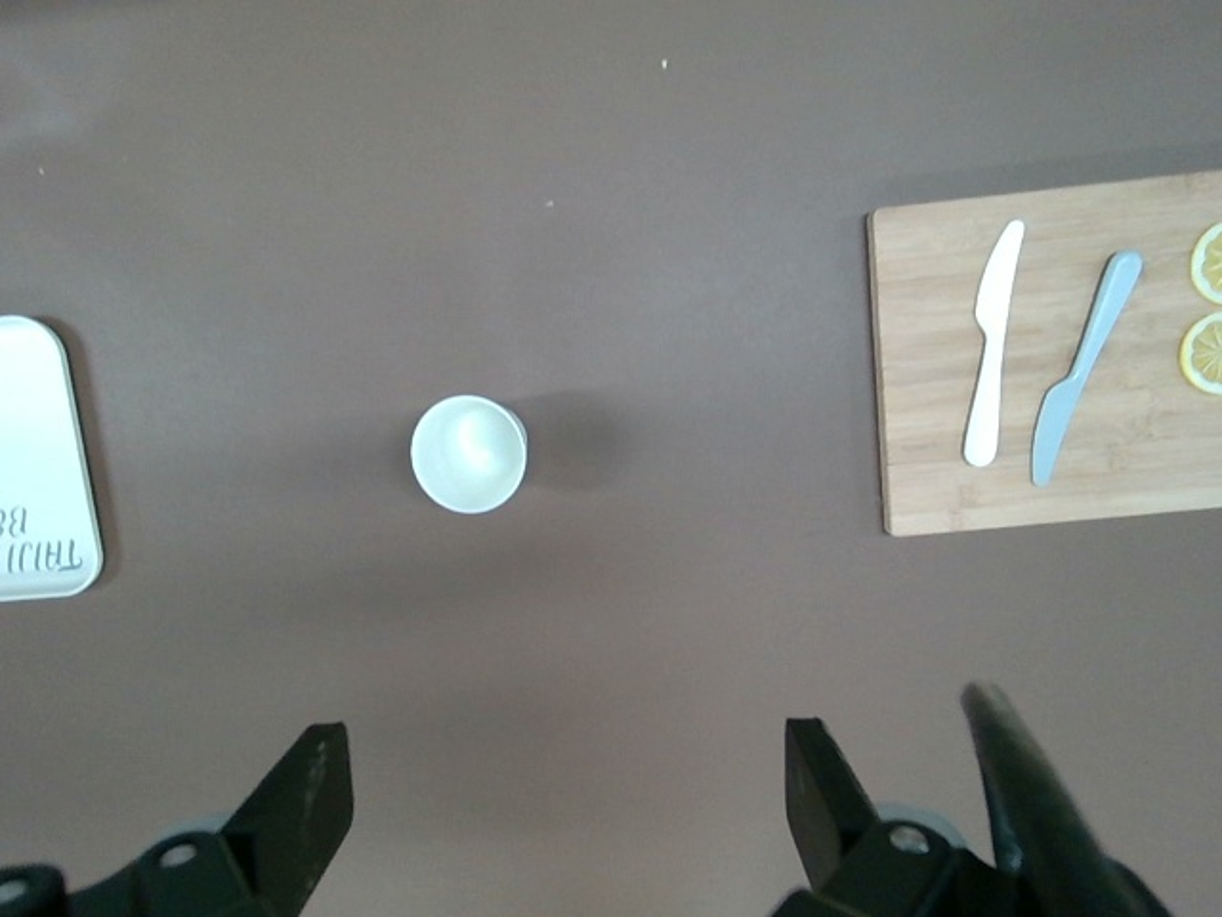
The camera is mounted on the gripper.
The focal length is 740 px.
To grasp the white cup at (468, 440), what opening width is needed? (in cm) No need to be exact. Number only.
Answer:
8
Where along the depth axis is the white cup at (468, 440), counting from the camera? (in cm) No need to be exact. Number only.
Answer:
54
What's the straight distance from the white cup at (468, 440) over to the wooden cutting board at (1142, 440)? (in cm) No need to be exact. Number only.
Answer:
49
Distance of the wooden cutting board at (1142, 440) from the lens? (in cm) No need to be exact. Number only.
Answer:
54
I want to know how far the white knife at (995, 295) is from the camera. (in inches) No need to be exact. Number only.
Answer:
21
